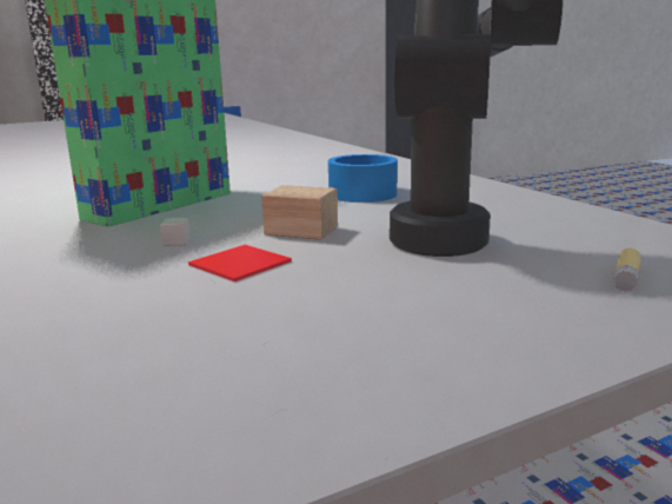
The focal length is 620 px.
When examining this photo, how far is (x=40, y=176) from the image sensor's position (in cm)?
103.4

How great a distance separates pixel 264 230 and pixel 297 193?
5.5 centimetres

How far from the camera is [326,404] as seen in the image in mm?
354

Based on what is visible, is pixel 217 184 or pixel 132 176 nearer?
pixel 132 176

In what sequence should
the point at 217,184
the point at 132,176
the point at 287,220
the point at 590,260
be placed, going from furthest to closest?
the point at 217,184 > the point at 132,176 > the point at 287,220 > the point at 590,260

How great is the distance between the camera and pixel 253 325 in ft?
1.50

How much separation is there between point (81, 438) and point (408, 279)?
298 millimetres

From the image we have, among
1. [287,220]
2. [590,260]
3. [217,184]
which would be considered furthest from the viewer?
[217,184]

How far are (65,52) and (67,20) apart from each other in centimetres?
3.5

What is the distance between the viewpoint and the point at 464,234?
0.59 meters

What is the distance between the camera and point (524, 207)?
0.76 meters

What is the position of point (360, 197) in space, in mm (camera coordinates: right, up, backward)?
(32, 71, -805)

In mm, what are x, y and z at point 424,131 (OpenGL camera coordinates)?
(83, 114, -582)

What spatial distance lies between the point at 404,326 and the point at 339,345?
0.06 meters

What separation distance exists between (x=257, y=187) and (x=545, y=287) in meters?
0.51

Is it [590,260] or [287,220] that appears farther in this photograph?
[287,220]

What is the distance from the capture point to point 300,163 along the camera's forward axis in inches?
43.09

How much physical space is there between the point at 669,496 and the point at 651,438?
233 mm

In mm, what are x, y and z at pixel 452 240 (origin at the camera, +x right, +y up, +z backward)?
(110, 11, -585)

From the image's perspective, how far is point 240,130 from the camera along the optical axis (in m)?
1.56

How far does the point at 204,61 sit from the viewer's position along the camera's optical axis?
795 mm

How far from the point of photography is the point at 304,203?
648 millimetres
